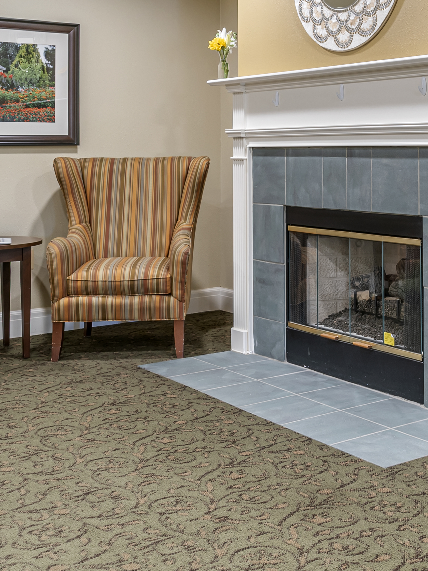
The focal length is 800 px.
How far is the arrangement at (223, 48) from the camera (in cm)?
460.0
